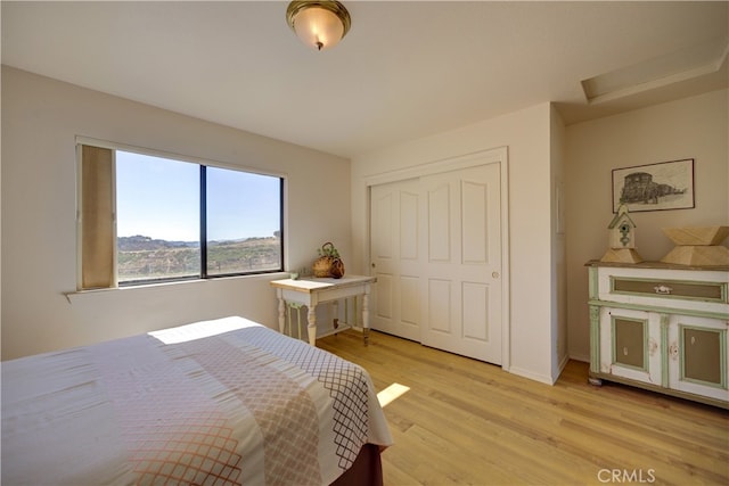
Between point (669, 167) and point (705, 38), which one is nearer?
point (705, 38)

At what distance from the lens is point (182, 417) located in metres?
0.94

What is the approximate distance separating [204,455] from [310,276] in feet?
8.73

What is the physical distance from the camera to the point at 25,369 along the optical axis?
49.9 inches

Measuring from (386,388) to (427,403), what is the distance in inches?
14.5

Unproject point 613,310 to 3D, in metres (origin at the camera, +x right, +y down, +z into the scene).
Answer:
(2.07, 0.56, 2.33)

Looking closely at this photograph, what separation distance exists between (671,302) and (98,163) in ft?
14.7

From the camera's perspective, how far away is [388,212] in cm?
374

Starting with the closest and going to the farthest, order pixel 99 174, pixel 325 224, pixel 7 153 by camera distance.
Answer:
pixel 7 153 < pixel 99 174 < pixel 325 224

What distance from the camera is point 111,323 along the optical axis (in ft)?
7.18

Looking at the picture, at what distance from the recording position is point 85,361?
1363 mm

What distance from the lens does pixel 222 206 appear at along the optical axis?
2.92 meters

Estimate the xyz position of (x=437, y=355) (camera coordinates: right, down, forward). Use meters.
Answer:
(0.80, 1.23, 3.06)

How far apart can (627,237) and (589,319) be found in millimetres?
814

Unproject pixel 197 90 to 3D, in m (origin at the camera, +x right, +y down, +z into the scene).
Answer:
(-1.29, -1.18, 2.17)

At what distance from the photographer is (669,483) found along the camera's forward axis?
144cm

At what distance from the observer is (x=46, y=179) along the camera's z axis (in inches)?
77.1

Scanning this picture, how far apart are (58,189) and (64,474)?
2144 millimetres

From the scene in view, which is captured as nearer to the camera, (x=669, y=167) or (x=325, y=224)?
(x=669, y=167)

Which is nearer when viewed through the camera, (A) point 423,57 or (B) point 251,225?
(A) point 423,57

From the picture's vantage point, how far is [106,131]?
2.19 metres

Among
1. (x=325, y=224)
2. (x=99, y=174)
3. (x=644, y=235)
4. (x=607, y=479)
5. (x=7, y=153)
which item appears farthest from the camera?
(x=325, y=224)

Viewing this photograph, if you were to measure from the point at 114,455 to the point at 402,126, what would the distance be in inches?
119
